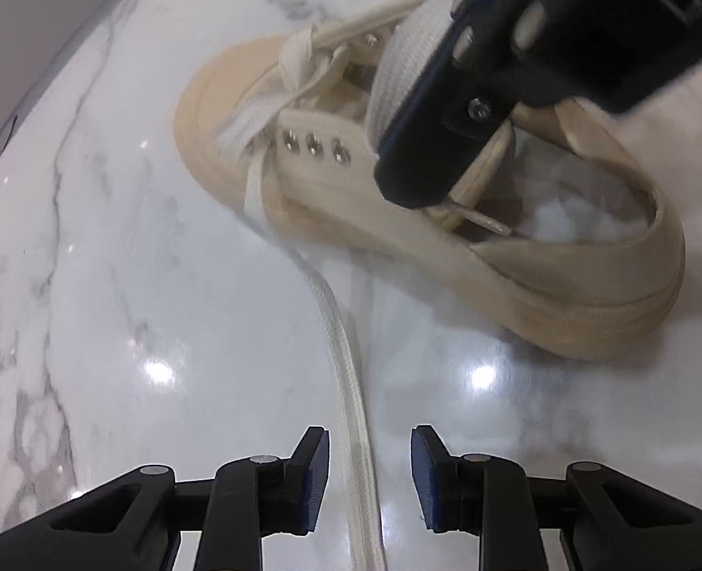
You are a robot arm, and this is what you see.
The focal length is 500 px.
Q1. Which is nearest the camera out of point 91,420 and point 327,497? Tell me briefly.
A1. The closer one is point 327,497.

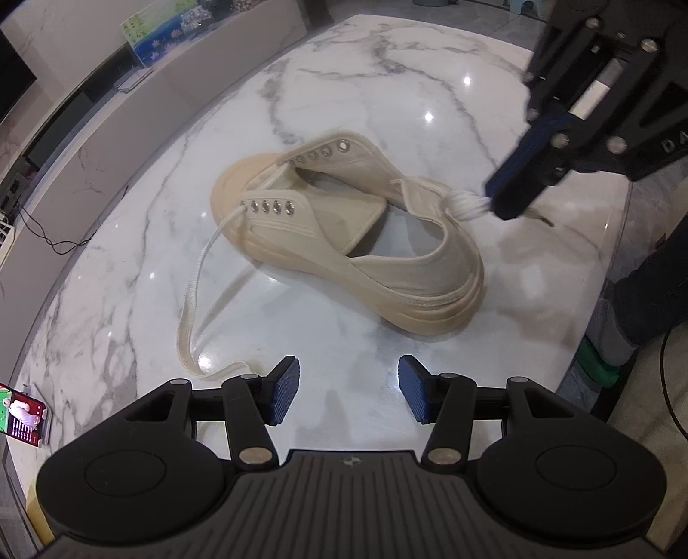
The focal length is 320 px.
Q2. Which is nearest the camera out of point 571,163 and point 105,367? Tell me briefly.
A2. The closer one is point 571,163.

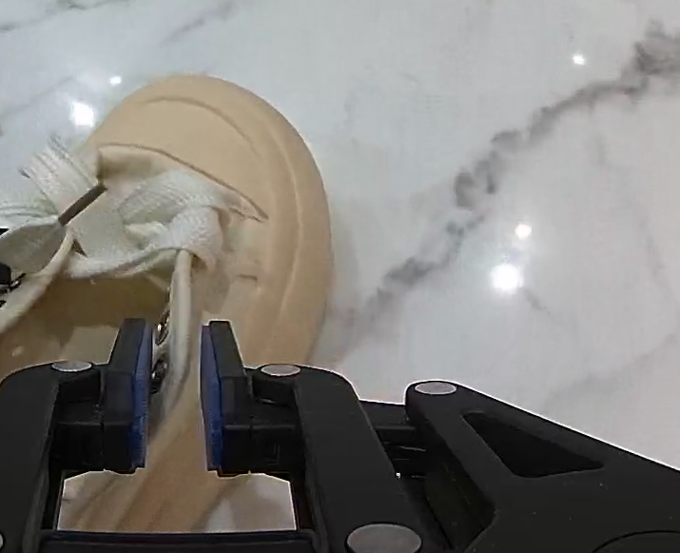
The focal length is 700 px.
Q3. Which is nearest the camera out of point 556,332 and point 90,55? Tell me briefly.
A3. The closer one is point 556,332.

